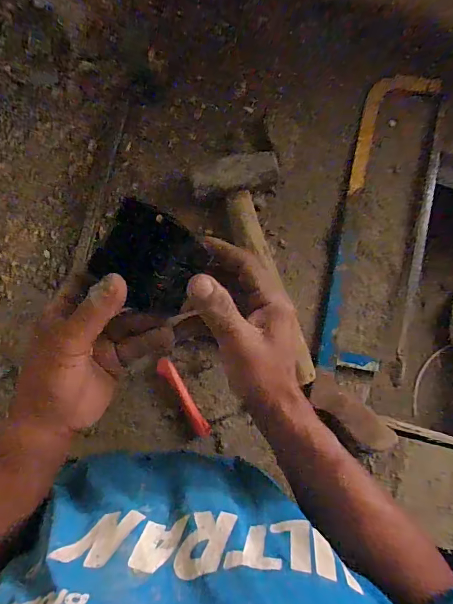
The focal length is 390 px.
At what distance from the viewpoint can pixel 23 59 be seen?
432mm

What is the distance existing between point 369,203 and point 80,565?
456 millimetres

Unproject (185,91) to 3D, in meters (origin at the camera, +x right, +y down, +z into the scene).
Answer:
(-0.049, -0.242, 0.458)

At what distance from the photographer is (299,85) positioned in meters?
0.468

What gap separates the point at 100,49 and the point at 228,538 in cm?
49.5

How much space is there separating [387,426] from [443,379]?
0.298 meters

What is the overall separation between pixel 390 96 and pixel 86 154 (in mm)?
363

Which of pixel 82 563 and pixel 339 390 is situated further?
pixel 339 390

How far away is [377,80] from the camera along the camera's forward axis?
481mm

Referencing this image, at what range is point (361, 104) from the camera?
0.480 meters

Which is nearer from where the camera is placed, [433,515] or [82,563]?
[82,563]

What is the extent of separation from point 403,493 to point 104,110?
1.848 feet

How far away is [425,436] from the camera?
49.6 cm

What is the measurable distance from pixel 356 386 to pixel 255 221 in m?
0.229

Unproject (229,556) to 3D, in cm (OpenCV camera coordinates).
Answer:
(0.1, 14.9, 22.5)

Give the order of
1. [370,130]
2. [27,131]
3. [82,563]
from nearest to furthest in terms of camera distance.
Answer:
1. [82,563]
2. [27,131]
3. [370,130]

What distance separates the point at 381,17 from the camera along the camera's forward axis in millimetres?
462

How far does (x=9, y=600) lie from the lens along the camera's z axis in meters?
0.188

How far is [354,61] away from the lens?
47.2 centimetres

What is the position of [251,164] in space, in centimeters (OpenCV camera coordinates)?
(2.6, -14.7, 43.0)

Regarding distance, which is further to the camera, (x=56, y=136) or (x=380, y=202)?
(x=380, y=202)

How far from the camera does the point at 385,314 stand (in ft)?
1.589

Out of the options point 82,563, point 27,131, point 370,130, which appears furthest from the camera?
point 370,130
